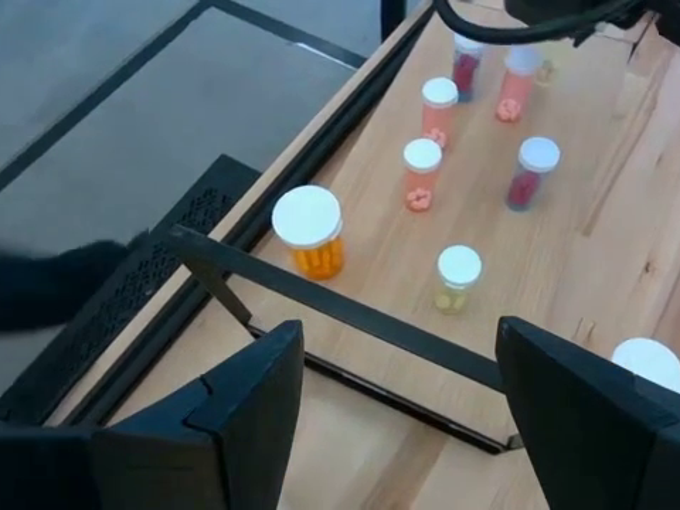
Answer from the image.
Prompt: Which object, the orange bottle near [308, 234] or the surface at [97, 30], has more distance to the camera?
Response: the surface at [97, 30]

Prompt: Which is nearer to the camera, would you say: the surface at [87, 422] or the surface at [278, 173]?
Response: the surface at [87, 422]

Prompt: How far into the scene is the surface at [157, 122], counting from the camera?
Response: 167.0 cm

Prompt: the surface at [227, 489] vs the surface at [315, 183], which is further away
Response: the surface at [315, 183]

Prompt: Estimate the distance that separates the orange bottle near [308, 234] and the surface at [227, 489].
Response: 23.9 cm

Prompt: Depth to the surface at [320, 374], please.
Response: 36.5 cm

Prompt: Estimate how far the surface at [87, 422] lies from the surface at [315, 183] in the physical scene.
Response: 27.5 cm

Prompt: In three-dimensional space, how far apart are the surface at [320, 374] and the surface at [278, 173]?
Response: 19.5 cm

